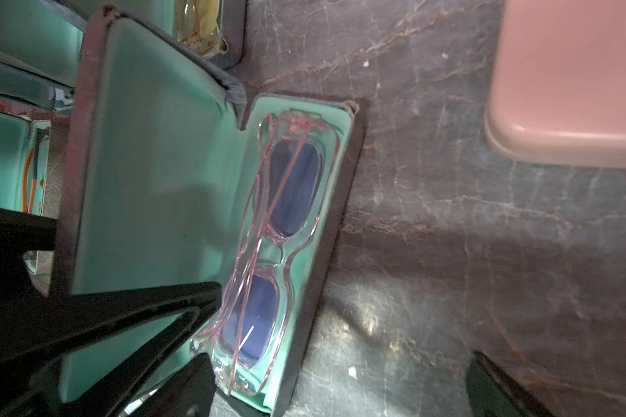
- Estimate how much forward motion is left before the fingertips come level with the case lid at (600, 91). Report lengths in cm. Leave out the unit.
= 1.6
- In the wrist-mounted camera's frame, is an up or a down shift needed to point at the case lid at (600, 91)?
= up
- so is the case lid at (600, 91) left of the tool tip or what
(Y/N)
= N
